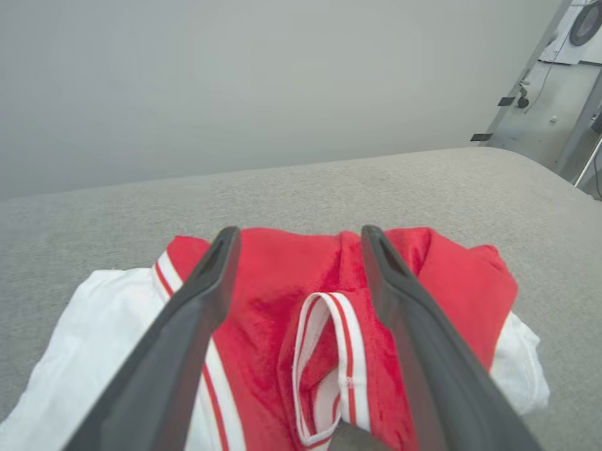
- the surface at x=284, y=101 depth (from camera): 53 cm
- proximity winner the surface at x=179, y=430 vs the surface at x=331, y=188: the surface at x=179, y=430
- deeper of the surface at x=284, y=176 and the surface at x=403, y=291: the surface at x=284, y=176
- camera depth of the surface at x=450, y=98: 62 cm
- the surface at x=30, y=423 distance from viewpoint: 15 cm
